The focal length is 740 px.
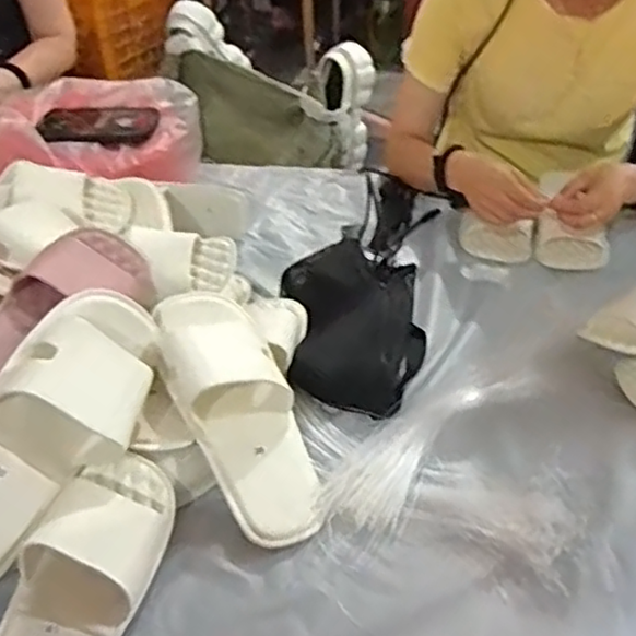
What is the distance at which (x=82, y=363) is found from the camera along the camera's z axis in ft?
2.194

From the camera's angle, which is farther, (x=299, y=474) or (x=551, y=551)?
(x=299, y=474)

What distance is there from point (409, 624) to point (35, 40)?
4.458 ft

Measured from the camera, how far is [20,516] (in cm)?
62.6

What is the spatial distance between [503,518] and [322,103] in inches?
36.98

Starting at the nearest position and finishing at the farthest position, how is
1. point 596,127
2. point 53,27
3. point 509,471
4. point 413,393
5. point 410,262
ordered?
point 509,471 → point 413,393 → point 410,262 → point 596,127 → point 53,27

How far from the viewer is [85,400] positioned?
0.666m

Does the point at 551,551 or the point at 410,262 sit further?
the point at 410,262

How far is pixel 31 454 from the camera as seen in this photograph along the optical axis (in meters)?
0.649

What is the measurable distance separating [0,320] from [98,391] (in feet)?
0.398

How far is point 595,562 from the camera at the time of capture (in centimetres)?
64.0

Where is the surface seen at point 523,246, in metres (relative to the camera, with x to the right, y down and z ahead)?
(0.278, -0.096, 0.981)

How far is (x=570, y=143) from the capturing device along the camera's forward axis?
3.705ft

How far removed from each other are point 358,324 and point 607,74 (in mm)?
560

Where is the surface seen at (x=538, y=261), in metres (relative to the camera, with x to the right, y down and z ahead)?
(0.298, -0.075, 0.982)

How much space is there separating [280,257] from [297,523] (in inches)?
16.53

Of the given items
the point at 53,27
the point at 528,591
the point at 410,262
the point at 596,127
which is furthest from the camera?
the point at 53,27

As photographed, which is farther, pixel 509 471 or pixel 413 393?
pixel 413 393

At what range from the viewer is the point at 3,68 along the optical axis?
4.585 ft

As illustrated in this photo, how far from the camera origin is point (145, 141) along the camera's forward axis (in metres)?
1.032

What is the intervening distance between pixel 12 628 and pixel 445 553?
36.5 centimetres

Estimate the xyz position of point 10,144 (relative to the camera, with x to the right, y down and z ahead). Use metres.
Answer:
(-0.411, -0.232, 1.021)

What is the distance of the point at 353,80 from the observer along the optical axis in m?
1.396
